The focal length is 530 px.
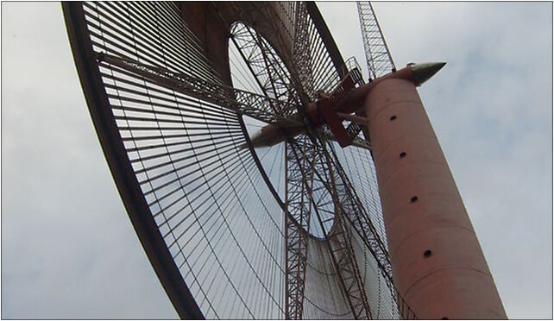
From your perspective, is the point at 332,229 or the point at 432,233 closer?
the point at 432,233

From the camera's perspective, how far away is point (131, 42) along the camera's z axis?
20906 millimetres

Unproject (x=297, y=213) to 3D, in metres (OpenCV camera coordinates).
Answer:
(1.18, 3.08, 30.62)

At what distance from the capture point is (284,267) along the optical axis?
29719mm

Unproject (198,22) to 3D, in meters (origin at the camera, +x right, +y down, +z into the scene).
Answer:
(-4.08, -7.16, 27.30)

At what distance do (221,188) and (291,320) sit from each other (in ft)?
24.1

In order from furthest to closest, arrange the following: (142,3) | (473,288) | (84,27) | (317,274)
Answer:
(317,274) > (142,3) > (84,27) > (473,288)

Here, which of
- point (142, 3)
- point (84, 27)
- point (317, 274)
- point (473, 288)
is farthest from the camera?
point (317, 274)

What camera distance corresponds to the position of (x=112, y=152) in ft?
63.3

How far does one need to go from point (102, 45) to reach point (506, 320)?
50.9 ft

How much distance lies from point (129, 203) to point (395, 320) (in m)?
18.6

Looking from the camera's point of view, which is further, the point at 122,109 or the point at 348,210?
the point at 348,210

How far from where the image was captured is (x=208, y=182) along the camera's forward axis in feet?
84.0

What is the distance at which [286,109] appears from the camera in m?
27.8

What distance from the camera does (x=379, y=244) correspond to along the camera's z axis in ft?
101

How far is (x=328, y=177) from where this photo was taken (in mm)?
31531

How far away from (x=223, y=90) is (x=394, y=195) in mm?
9901

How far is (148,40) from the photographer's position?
22.0 metres

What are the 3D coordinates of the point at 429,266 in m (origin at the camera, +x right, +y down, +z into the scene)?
(4.29, 2.98, 14.87)

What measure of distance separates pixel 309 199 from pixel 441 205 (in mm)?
11727

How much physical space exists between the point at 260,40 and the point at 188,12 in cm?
422

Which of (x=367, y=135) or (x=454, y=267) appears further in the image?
(x=367, y=135)

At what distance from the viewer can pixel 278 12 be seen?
1210 inches
